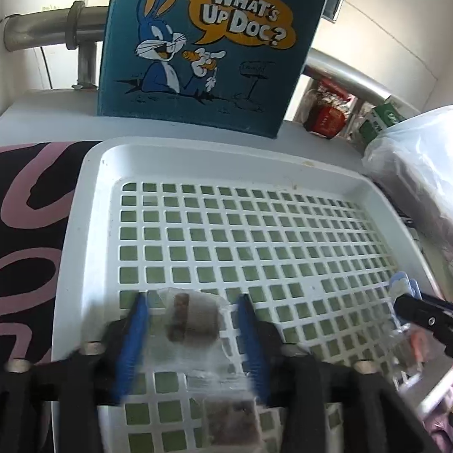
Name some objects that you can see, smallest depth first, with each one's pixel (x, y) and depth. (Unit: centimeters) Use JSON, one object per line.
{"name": "green box", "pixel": [385, 116], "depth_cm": 34.6}
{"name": "red snack package", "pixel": [329, 113], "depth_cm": 36.8}

